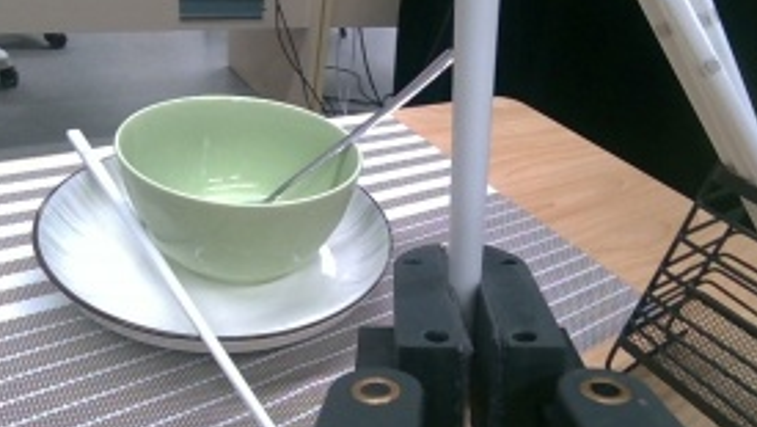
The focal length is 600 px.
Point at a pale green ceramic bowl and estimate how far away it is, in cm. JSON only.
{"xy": [210, 150], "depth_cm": 34.5}
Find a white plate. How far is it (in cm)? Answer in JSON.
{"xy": [265, 315], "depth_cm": 30.0}
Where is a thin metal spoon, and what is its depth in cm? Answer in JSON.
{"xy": [430, 73], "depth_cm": 32.3}
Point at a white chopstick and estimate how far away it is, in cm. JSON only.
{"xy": [78, 141], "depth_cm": 33.5}
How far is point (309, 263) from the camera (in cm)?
33.7
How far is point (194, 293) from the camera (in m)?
0.30
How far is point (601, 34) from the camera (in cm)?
120.4
